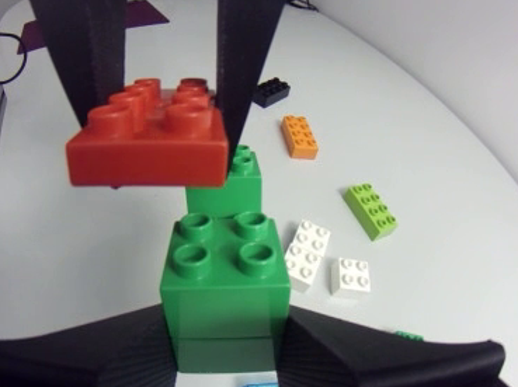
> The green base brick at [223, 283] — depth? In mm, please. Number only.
76
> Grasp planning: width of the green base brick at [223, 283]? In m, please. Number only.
0.031
